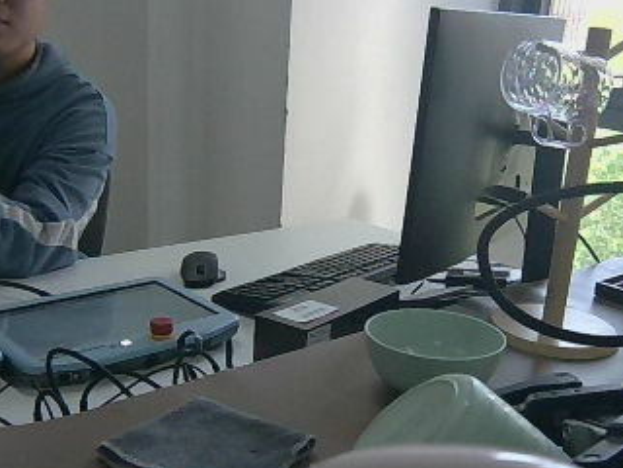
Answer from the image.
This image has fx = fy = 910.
Q1. How far is the spot at (98, 445) from me, looking through this camera (mm)? Roughly is fine.
A1. 686 millimeters

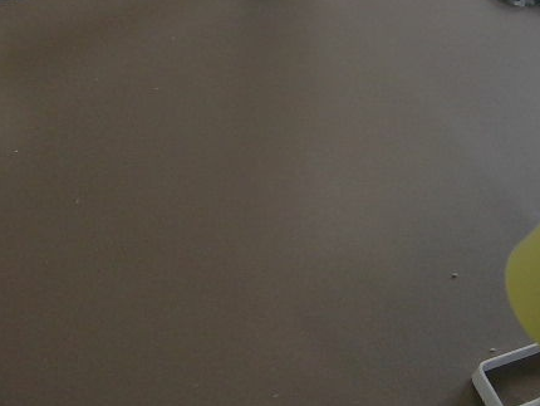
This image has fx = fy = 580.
Q2. How far is the spot at (192, 206) from me, looking through this camera (mm)? Roughly is fine.
A2. 389 millimeters

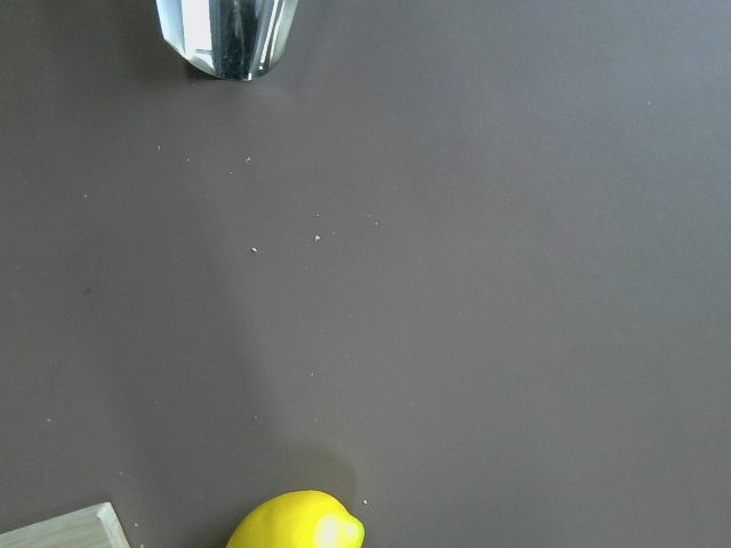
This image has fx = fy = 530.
Q3. How far is the spot at (611, 42) from me, looking through this camera (mm)? Roughly is fine.
A3. 322 millimeters

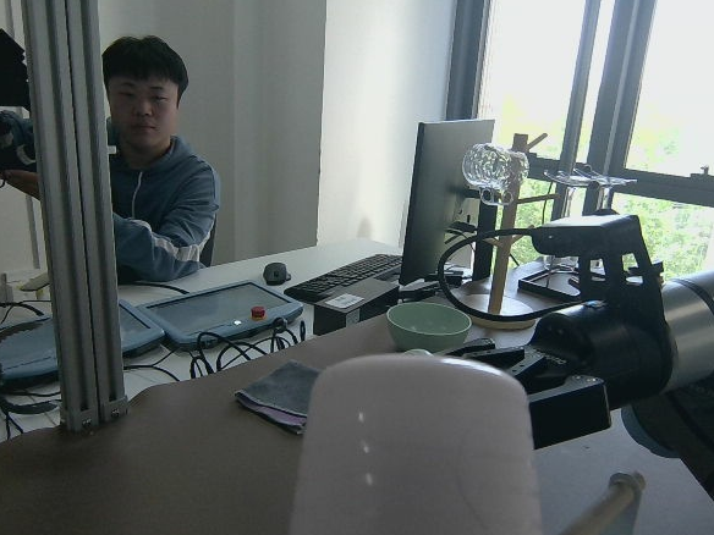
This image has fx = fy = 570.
Q4. How far is the spot at (574, 505) from me, looking through this camera (mm)? Roughly is fine.
A4. 577 millimeters

